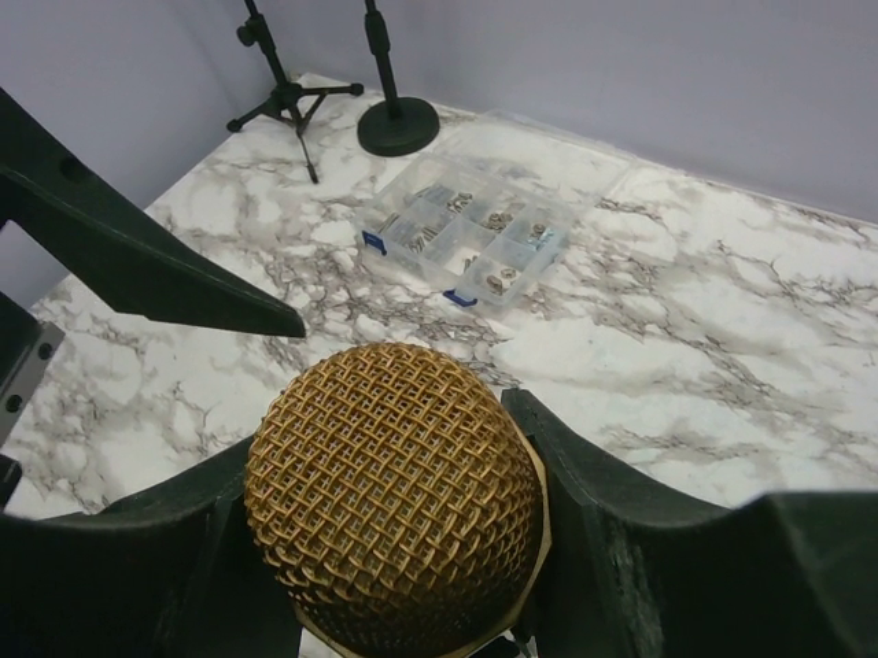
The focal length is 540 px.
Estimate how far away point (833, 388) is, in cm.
44.4
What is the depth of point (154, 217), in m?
0.683
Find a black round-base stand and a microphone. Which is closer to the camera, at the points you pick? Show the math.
Black round-base stand: pixel (386, 136), depth: about 68.7 cm
Microphone: pixel (398, 499), depth: about 7.2 cm
Comparison: 7.2 < 68.7
Closer to the camera: microphone
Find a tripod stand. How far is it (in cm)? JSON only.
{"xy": [288, 92], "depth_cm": 68.0}
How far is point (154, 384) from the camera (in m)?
0.538
